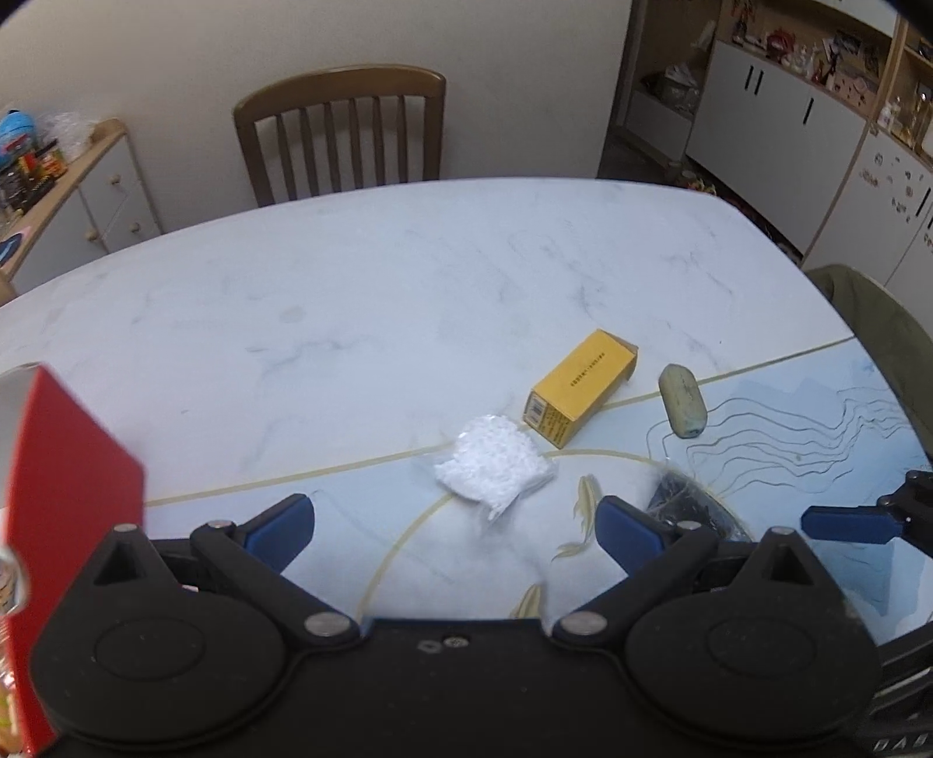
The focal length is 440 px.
<question>How wide does the white bag at column 495, row 467 measure (inches)?</question>
<answer>1.7 inches</answer>
